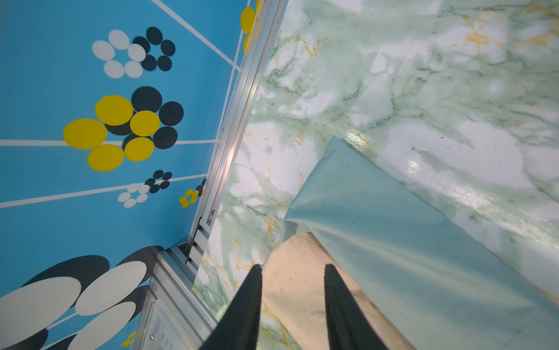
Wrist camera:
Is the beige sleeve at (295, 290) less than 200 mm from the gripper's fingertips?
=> yep
